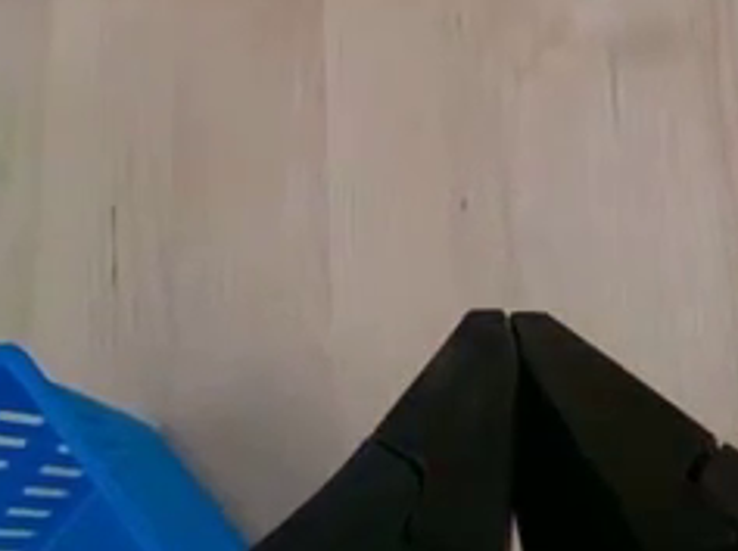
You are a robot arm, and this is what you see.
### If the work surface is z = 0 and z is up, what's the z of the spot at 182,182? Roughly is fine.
0 cm

